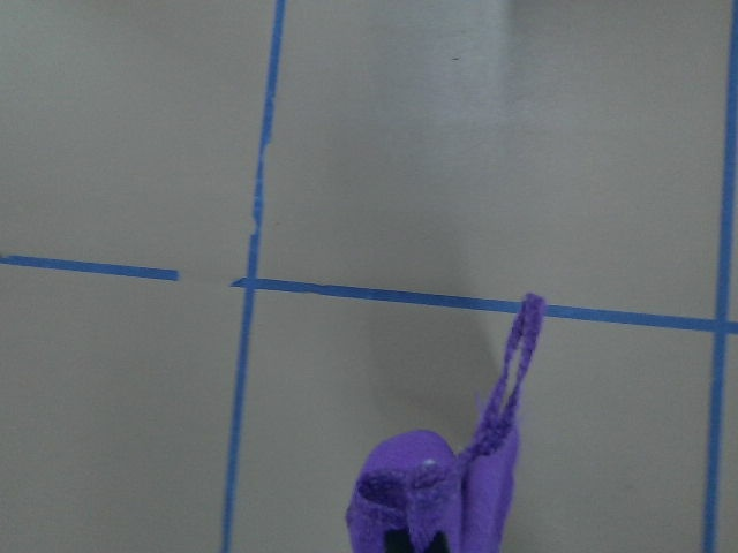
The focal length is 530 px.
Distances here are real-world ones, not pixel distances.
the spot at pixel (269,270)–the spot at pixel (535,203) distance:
0.245 m
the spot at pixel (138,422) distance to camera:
0.503 m
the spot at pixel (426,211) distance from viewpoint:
0.474 m
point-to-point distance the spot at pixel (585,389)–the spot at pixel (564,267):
0.103 m
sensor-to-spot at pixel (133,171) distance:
0.519 m
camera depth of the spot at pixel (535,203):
0.460 m
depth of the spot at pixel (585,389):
0.445 m
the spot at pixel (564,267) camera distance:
0.453 m
